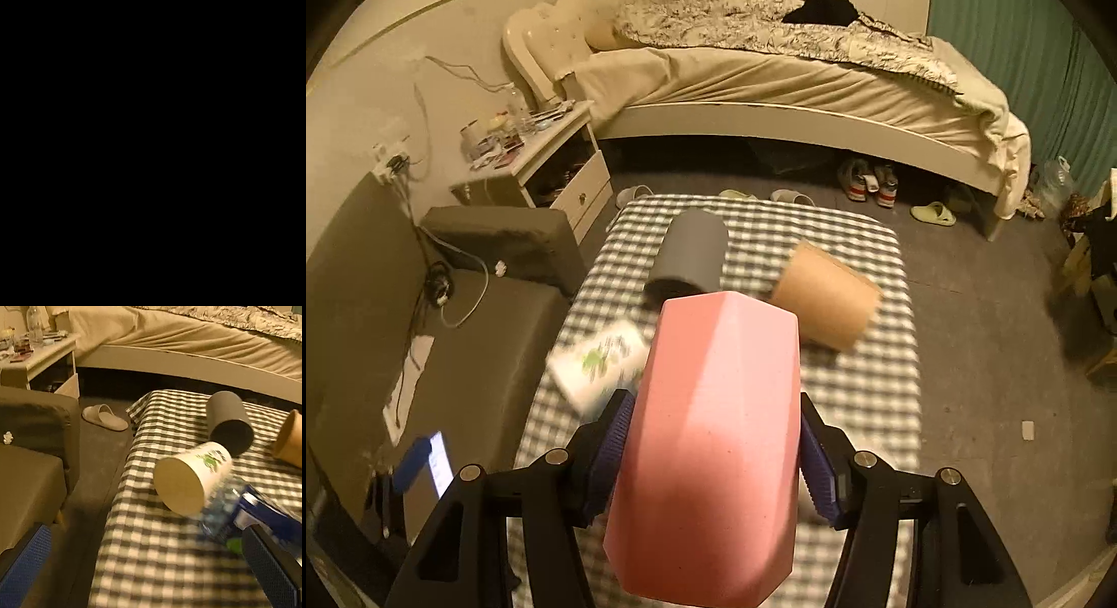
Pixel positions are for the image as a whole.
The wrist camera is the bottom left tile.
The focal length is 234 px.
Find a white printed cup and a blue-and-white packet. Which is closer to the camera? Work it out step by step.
White printed cup: at (192, 476), depth ≈ 22.4 cm
Blue-and-white packet: at (253, 513), depth ≈ 19.5 cm
Compare the depths: 19.5 < 22.4
Closer: blue-and-white packet
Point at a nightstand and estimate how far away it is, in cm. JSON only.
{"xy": [30, 363], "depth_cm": 73.2}
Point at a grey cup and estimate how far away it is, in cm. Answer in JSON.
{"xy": [228, 421], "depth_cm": 30.7}
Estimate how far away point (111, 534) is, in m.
0.241
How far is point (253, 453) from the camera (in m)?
0.357
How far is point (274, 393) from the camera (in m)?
1.137
